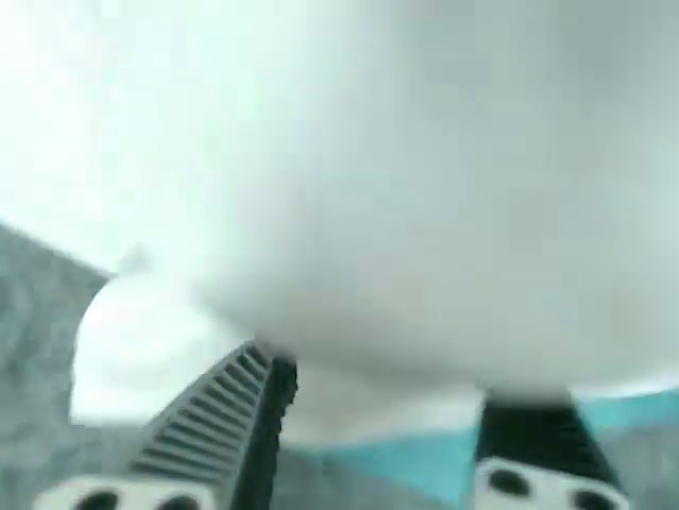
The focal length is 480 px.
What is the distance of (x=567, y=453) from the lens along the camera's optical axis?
8.1 cm

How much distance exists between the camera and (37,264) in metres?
0.152

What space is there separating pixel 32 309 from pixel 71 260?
0.023 meters

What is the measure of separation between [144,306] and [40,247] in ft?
0.122

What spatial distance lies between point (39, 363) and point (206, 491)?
0.124m

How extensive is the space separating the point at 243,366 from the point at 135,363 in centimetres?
7.3

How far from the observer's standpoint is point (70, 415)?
6.84 inches

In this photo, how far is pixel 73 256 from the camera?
15.3cm

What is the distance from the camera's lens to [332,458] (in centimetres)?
18.0

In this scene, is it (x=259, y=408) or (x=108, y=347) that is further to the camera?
(x=108, y=347)

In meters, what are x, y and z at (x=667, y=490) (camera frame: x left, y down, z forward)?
(-0.130, 0.091, 0.187)

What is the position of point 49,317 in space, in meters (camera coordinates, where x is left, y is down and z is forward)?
(0.095, 0.019, 0.159)

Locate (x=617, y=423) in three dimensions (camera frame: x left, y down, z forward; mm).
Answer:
(-102, 60, 175)

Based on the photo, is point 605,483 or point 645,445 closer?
point 605,483

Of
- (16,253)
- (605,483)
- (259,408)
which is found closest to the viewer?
(605,483)

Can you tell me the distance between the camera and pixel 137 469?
0.079m

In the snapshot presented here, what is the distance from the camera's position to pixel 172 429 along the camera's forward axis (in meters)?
0.088

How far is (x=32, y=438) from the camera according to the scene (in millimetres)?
174

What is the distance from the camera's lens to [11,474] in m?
0.179

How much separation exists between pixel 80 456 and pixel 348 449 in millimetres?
99

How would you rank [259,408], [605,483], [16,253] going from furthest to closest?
[16,253]
[259,408]
[605,483]
